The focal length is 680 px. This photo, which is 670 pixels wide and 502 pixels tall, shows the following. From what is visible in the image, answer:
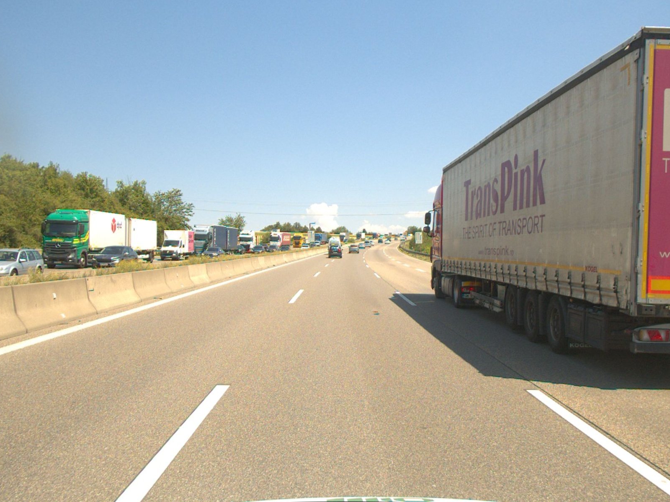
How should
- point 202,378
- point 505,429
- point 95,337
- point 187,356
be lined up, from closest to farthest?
point 505,429 < point 202,378 < point 187,356 < point 95,337

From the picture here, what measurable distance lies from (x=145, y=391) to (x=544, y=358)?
580 cm

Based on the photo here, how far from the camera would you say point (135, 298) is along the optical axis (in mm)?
18433

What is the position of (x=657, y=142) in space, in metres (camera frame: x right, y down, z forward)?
(3.54, -1.13, 7.37)

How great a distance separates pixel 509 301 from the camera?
1397cm

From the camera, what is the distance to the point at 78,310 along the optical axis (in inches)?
568

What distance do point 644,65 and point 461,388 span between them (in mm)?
4135

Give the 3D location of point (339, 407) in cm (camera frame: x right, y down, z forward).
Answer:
(5, 145, 661)

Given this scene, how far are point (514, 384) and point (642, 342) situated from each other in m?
1.49

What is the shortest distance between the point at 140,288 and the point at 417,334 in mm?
9841

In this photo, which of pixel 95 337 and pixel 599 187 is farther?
pixel 95 337

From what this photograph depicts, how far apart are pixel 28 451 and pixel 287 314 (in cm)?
1094

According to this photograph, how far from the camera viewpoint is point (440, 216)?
22.8m

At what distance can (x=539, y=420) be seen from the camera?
6.27m

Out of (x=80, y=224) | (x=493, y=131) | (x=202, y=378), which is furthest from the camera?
(x=80, y=224)

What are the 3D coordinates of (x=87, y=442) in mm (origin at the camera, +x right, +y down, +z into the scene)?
(-1945, 1440, 5354)

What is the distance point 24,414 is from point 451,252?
48.7ft

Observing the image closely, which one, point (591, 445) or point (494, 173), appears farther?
point (494, 173)

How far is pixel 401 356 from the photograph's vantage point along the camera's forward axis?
10.0m

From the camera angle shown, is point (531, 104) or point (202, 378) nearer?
point (202, 378)

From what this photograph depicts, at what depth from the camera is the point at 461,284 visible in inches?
691

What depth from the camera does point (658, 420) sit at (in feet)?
21.1

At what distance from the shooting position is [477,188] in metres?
16.5
